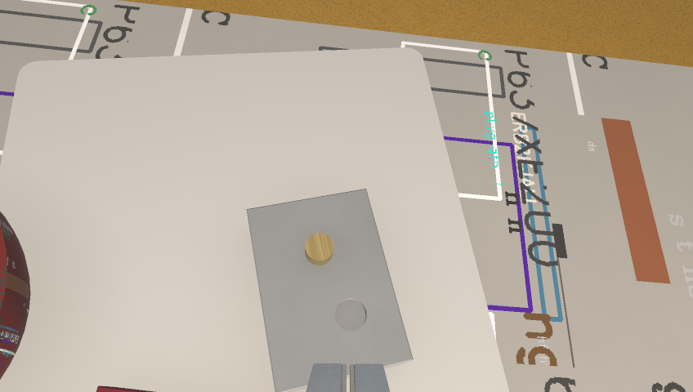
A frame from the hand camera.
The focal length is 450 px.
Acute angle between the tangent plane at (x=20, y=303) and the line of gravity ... 12°
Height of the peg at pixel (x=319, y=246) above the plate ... 7 millimeters
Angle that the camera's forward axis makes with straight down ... 25°
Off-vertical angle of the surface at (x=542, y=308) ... 90°
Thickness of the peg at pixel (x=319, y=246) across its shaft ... 13 millimeters
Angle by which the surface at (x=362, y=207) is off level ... 0°
